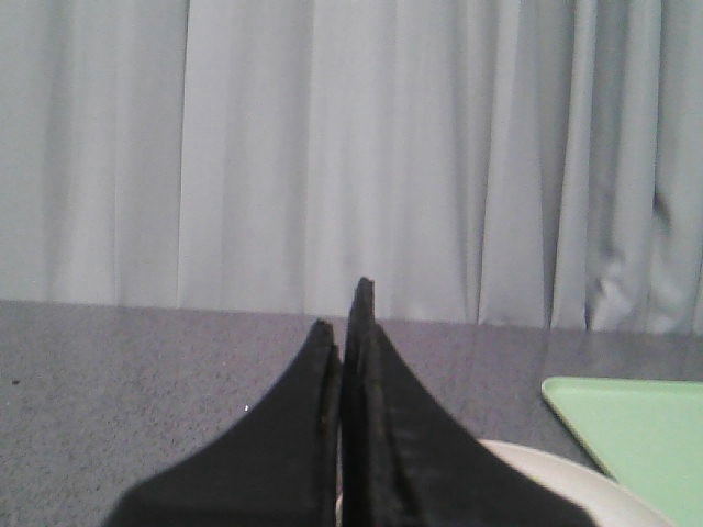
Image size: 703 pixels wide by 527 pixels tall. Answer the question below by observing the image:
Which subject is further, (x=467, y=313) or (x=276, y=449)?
(x=467, y=313)

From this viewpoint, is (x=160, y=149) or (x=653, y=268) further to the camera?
(x=653, y=268)

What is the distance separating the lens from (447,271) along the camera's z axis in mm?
798

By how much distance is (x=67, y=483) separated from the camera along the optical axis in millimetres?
404

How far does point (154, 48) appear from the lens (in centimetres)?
73.3

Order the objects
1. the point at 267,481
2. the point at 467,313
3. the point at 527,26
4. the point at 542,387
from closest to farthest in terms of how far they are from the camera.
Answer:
the point at 267,481 → the point at 542,387 → the point at 527,26 → the point at 467,313

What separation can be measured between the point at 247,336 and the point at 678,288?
635mm

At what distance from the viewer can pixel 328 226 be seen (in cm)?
78.3

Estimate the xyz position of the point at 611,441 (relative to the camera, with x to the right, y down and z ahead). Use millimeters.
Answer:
(240, 188, 504)

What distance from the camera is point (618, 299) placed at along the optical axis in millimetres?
814

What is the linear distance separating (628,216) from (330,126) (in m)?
0.453

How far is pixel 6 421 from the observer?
0.479 meters

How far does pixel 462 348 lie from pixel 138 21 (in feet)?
2.015

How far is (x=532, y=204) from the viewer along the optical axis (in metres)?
0.776

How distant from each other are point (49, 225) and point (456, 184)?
1.906 ft

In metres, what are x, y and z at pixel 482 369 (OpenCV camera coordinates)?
(0.158, 0.158, 0.654)

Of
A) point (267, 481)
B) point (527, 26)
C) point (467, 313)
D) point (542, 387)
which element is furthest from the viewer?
point (467, 313)

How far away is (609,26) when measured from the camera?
0.757 meters

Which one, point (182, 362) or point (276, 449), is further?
point (182, 362)

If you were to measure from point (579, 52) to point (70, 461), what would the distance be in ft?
2.472

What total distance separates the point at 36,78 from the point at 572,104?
73.5 cm

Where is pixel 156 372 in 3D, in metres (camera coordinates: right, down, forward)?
(-0.214, 0.146, 0.592)

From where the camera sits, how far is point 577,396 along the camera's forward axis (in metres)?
0.592
